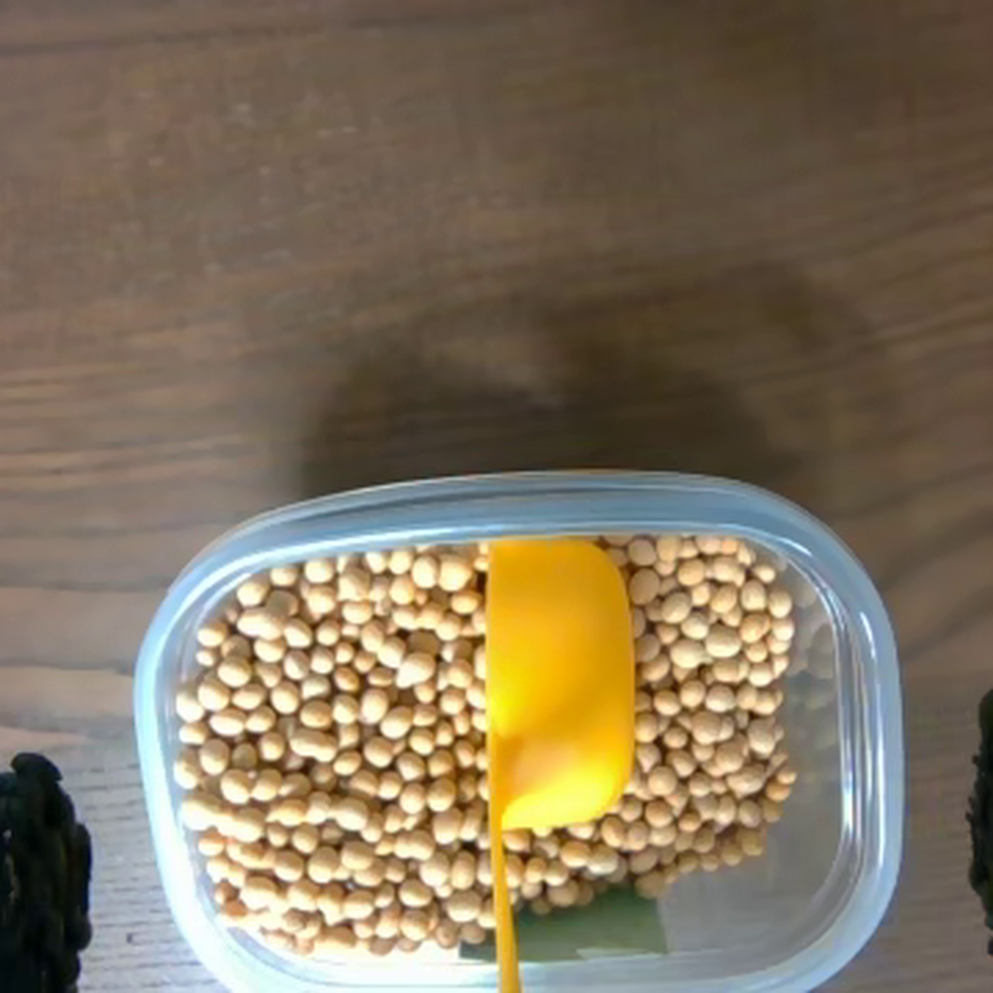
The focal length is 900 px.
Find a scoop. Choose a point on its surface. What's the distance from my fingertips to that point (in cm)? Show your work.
Where the fingertips would meet: pixel (492, 820), depth ≈ 9.5 cm
Scoop: pixel (561, 660), depth ≈ 19.5 cm
Forward = object depth − fingertip depth = 19.5 − 9.5 = 10.0 cm
Right of the fingertips ≈ 1.5 cm
Down from the fingertips ≈ 0.2 cm
Straight-line distance = √(forward² + right² + down²) = √(10.0² + 1.5² + 0.2²) = 10.1 cm
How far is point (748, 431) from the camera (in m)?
0.25
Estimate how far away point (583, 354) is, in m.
0.25
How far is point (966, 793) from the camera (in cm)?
26.3
